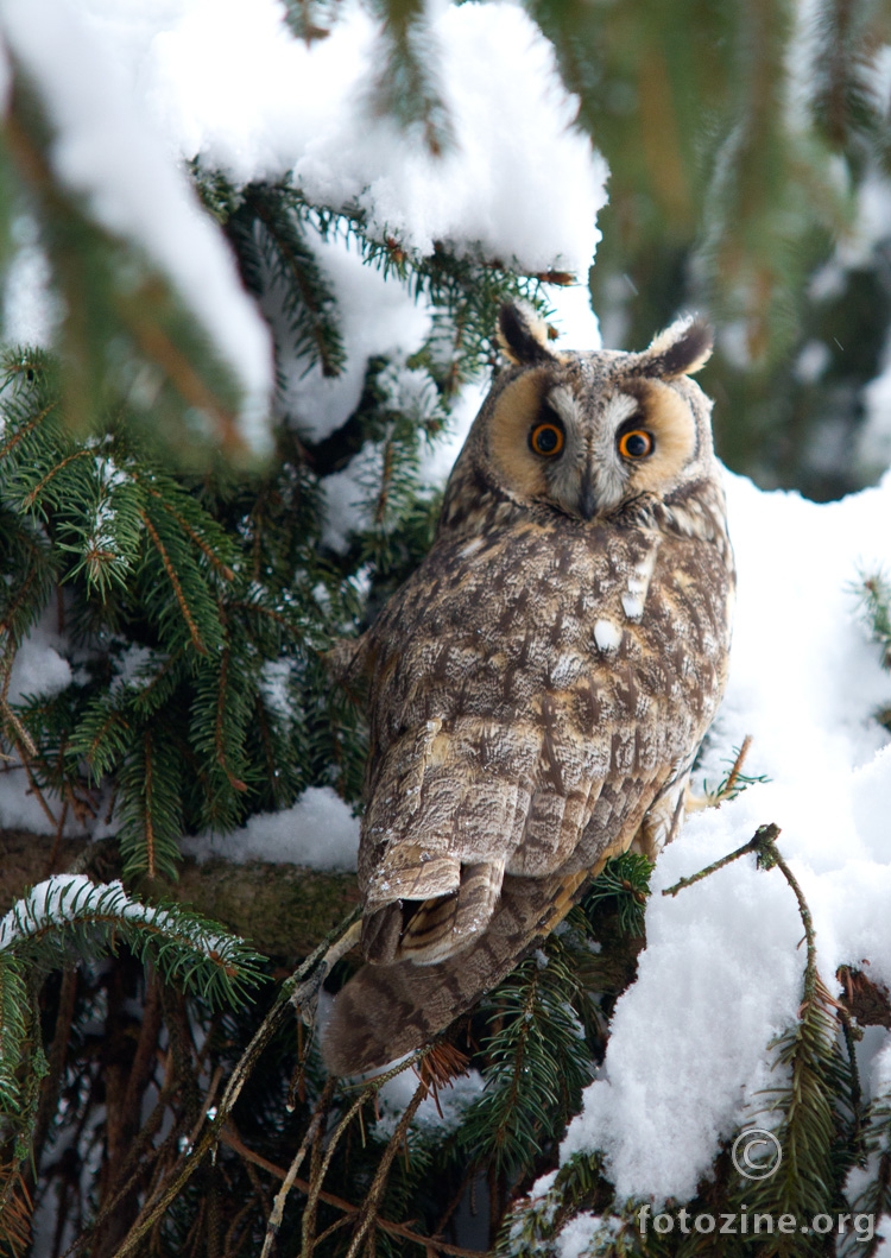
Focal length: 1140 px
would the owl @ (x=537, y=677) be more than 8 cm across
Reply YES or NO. YES
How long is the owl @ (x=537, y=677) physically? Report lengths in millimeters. 330 mm
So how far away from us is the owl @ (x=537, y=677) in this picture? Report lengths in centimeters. 46.1 cm
